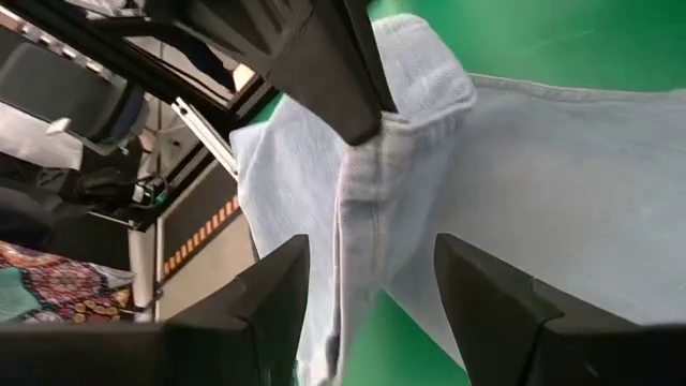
closer one? pixel (129, 306) / pixel (276, 73)
pixel (276, 73)
From the viewpoint of this shot, is pixel (553, 46) under 20 cm away? Return a boolean.
false
So how far away from us is pixel (145, 302) in this picture?
approx. 213.0 cm
What's the depth of pixel (308, 56) in this frame?
approx. 10.1 cm
Pixel (135, 225) or pixel (109, 247), farther from camera?
pixel (109, 247)
